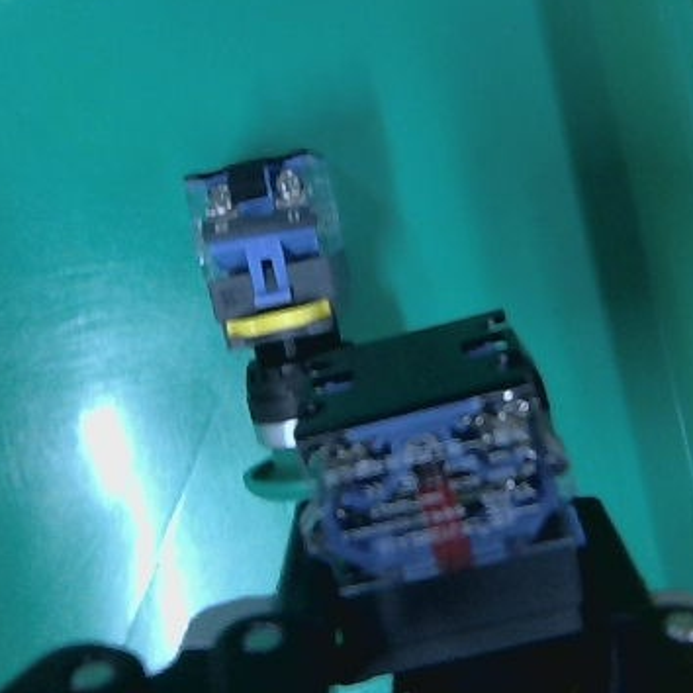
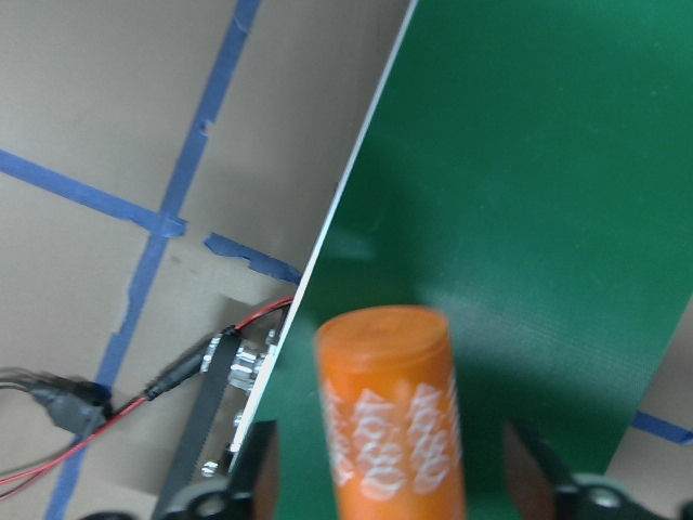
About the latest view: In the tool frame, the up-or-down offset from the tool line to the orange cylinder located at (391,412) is 0.9 cm up.
